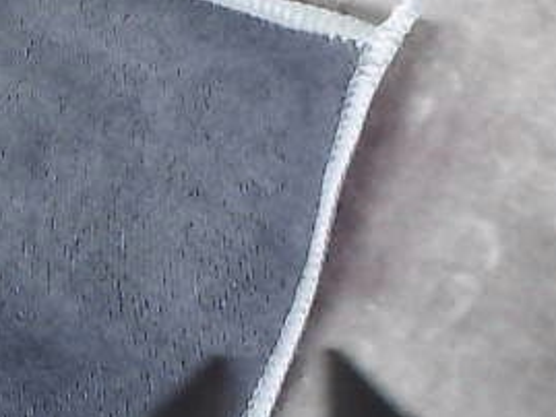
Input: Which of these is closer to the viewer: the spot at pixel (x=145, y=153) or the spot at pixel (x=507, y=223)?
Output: spot at pixel (x=507, y=223)
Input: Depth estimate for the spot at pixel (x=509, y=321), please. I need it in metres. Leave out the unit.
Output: 0.192
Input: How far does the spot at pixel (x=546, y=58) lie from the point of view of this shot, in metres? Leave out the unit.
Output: 0.203
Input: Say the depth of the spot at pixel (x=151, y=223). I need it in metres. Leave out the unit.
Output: 0.246
